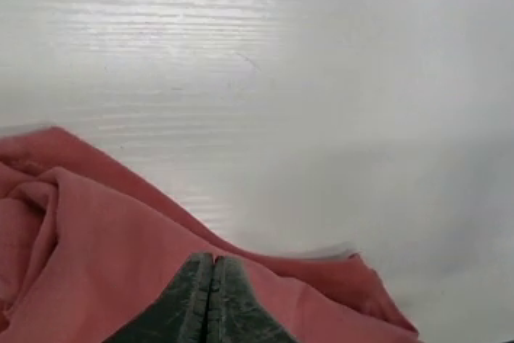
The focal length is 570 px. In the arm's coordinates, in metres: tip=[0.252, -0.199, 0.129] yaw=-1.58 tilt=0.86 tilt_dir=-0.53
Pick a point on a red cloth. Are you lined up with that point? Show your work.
Red cloth: pixel (66, 244)
Where the gripper would land, going straight down: (111, 210)
Gap right in the image: about -0.019 m
Gap up in the image: about -0.010 m
Image right, in the arm's axes = (cos(yaw), sin(yaw)) = (cos(-1.58), sin(-1.58)) = (-0.009, -1.000)
Image up, in the arm's axes = (-sin(yaw), cos(yaw)) = (1.000, -0.009)
Move = gap right * image right + gap up * image up = -0.019 * (-0.009, -1.000) + (-0.010) * (1.000, -0.009) = (-0.010, 0.019) m
Goal = tip + move = (0.252, -0.199) + (-0.010, 0.019) = (0.242, -0.180) m
Length of the move = sqrt((-0.010)^2 + 0.019^2) = 0.021 m
Lined up (within 0.02 m)? 0.021 >= 0.02, so no
